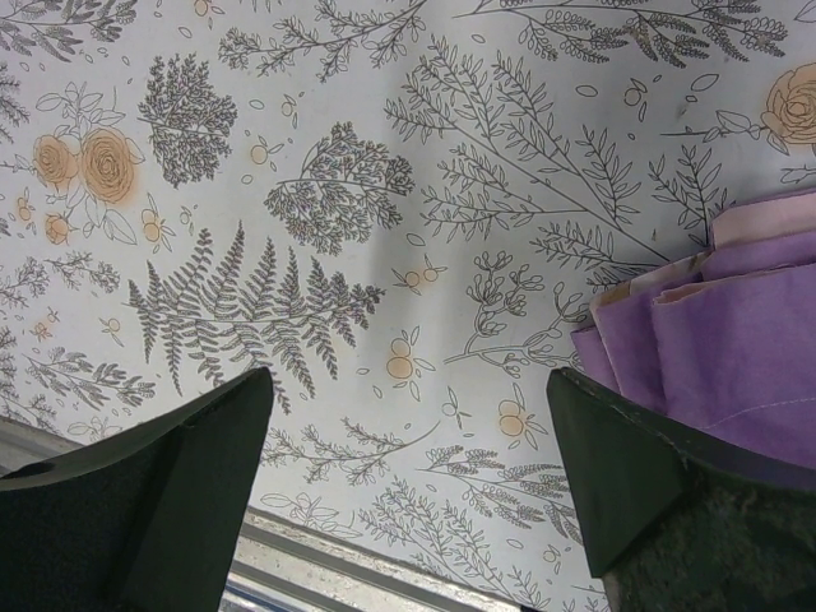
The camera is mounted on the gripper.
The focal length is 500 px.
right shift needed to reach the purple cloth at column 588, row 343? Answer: yes
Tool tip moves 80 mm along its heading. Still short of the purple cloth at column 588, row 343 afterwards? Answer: no
